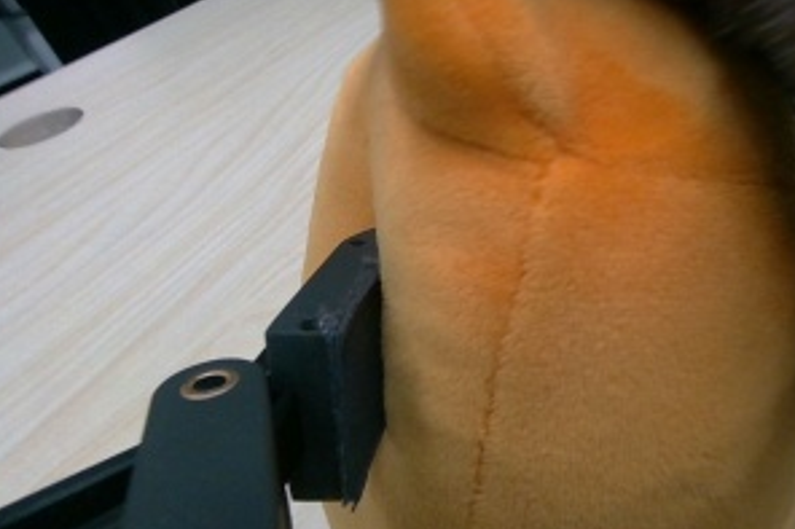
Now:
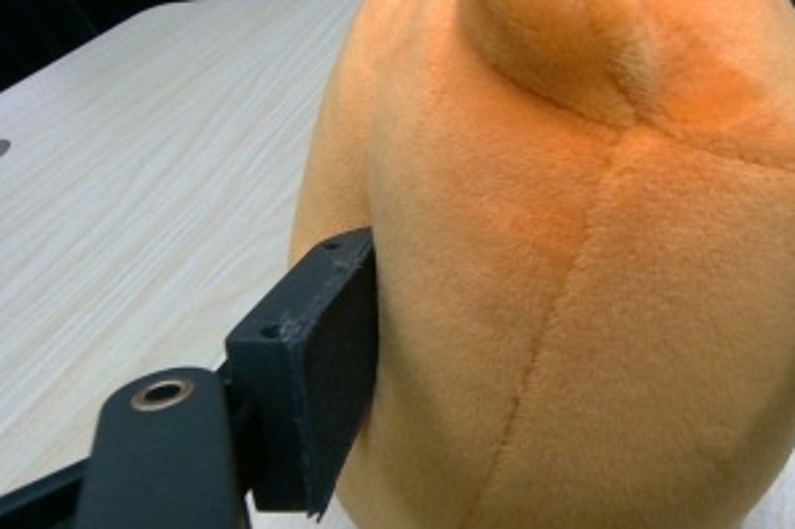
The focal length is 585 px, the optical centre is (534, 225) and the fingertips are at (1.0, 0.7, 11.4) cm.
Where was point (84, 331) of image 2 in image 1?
[132, 323]
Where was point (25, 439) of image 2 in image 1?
[63, 431]
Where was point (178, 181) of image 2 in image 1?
[238, 174]
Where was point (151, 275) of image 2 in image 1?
[202, 272]
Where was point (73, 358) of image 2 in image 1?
[118, 350]
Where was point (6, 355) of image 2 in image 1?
[56, 337]
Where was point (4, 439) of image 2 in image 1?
[42, 428]
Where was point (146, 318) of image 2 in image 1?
[192, 317]
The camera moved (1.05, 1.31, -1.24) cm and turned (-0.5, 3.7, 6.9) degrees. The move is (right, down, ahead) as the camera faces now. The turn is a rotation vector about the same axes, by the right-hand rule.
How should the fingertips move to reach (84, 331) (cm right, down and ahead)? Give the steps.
In image 1: (132, 323)
Lens distortion: small
Without the rotation = (132, 323) rotated by (0.5, -3.7, -6.9) degrees = (90, 374)
Shift in y = 374 - 331 = 43 px
Pixels from centre = 374 - 225 = 149 px
Depth = (focal length × move down - pixels from centre × move ahead) / shift = (585 × 1.31 - 149 × (-1.24)) / 43 = (766.35 - (-184.76)) / 43 = 951.11 / 43 = 22.1 cm
Right of the camera ≈ -17.2 cm
Down from the camera ≈ 4.0 cm
From the fingertips = (right, down, depth) - fingertips = (-17.2, 4.0, 22.1) - (1.0, 0.7, 11.4) = (-18.2, 3.3, 10.7) cm
Between the fingers? no
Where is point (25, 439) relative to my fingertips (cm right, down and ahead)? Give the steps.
In image 1: (63, 431)
Lens distortion: small
Without the rotation = (63, 431) rotated by (0.5, -3.7, -6.9) degrees = (29, 497)
Shift in y = 497 - 439 = 58 px
Pixels from centre = 497 - 225 = 272 px
Depth = (focal length × move down - pixels from centre × move ahead) / shift = (585 × 1.31 - 272 × (-1.24)) / 58 = (766.35 - (-337.28)) / 58 = 1103.63 / 58 = 19.0 cm
Right of the camera ≈ -16.7 cm
Down from the camera ≈ 7.0 cm
From the fingertips = (right, down, depth) - fingertips = (-16.7, 7.0, 19.0) - (1.0, 0.7, 11.4) = (-17.7, 6.3, 7.6) cm
Between the fingers? no
